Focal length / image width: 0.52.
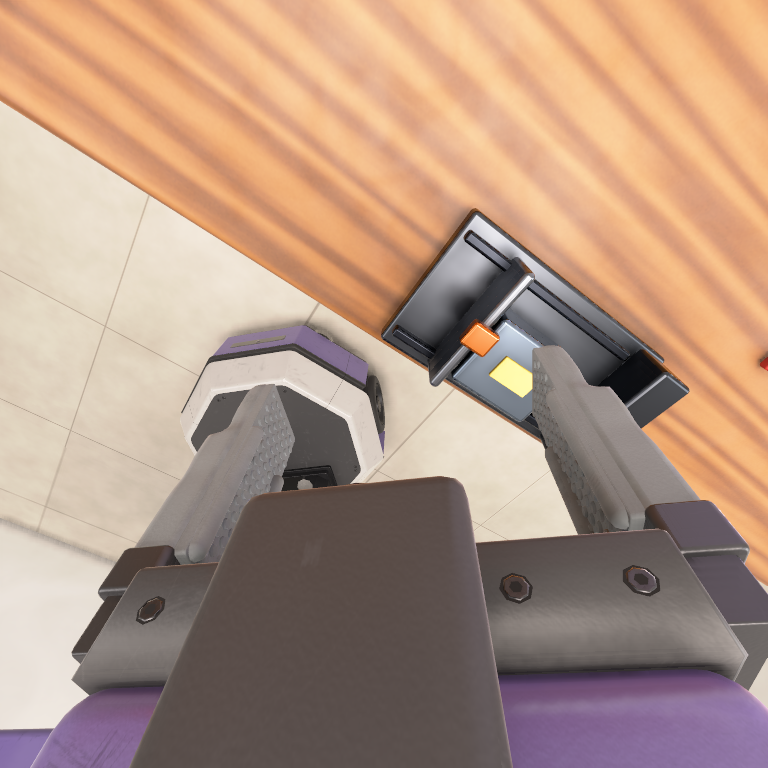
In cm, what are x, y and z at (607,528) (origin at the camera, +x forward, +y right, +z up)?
(9.2, 5.0, -3.2)

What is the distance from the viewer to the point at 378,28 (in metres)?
0.205

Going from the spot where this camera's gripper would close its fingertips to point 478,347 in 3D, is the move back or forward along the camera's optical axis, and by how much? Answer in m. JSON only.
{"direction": "forward", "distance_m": 0.075}

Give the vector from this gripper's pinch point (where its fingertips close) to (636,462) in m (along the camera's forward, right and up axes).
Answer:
(-0.067, 0.048, -0.012)

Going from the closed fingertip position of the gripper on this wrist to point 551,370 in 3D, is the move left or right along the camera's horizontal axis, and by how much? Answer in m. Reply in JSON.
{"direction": "right", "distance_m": 0.045}

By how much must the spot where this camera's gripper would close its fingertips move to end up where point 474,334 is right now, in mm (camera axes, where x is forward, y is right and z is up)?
(71, 43, 33)

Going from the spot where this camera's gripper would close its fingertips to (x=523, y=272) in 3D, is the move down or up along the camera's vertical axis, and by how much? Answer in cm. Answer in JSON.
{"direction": "up", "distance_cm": 6.5}

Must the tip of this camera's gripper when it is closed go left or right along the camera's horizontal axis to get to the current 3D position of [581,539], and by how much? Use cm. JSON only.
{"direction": "right", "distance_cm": 2.5}

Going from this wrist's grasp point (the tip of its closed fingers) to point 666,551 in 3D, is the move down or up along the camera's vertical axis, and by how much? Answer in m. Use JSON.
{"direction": "down", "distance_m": 0.021}

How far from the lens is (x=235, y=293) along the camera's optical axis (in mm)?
1062

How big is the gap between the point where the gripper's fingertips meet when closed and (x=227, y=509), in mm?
75

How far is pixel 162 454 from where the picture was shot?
137.4 cm

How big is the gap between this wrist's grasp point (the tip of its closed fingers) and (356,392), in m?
0.819

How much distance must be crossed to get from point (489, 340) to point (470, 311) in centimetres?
3.6

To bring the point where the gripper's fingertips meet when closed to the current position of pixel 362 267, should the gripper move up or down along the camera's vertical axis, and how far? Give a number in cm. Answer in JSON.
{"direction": "up", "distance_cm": 8.1}

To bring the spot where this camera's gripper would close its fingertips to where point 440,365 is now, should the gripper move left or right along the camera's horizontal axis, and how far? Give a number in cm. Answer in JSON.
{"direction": "right", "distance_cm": 2.7}

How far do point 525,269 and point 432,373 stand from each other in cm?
8.1

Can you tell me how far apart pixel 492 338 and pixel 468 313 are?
37mm

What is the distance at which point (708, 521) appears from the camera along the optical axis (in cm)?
7.5

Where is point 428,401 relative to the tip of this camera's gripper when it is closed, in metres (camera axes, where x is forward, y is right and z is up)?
(1.056, 0.124, -0.047)
